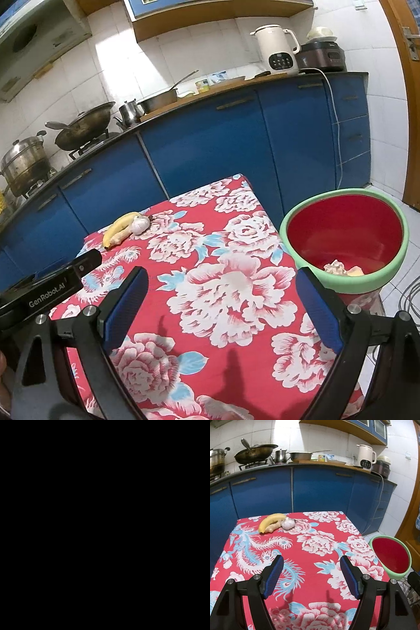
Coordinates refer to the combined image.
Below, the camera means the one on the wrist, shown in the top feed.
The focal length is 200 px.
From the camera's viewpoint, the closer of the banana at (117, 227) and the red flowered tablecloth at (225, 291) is the red flowered tablecloth.
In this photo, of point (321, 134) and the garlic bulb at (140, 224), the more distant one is point (321, 134).
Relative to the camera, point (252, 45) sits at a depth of 95 cm.
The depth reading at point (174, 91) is 82 cm.
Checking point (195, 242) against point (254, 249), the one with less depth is point (254, 249).
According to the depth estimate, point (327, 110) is 75 cm from the camera.
